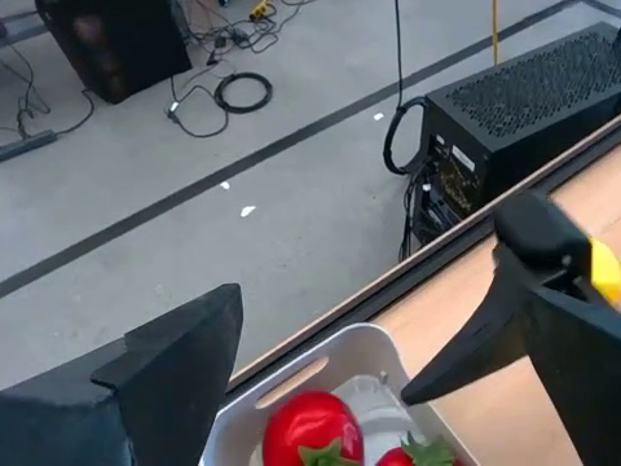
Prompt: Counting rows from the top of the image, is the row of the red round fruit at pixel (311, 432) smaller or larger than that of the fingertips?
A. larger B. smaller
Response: A

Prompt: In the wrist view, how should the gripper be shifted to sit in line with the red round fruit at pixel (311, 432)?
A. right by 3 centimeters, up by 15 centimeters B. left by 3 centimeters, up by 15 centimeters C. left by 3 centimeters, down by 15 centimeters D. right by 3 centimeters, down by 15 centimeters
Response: C

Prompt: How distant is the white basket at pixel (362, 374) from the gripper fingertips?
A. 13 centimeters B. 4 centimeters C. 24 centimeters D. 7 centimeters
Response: C

